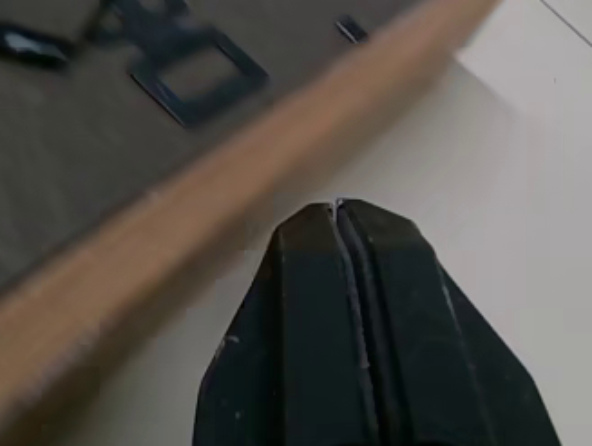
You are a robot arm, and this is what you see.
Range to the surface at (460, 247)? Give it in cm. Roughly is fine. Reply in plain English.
The distance between the lens and the surface at (460, 247) is 14 centimetres.

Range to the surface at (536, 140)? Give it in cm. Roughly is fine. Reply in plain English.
The distance between the lens and the surface at (536, 140) is 17 centimetres.

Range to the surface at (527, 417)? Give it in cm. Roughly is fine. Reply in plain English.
The distance between the lens and the surface at (527, 417) is 6 centimetres.

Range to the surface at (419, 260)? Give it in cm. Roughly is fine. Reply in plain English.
The distance between the lens and the surface at (419, 260) is 8 centimetres.

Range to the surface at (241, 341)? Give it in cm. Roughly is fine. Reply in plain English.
The distance between the lens and the surface at (241, 341) is 7 centimetres.

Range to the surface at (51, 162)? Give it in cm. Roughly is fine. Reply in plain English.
The distance between the lens and the surface at (51, 162) is 10 centimetres.

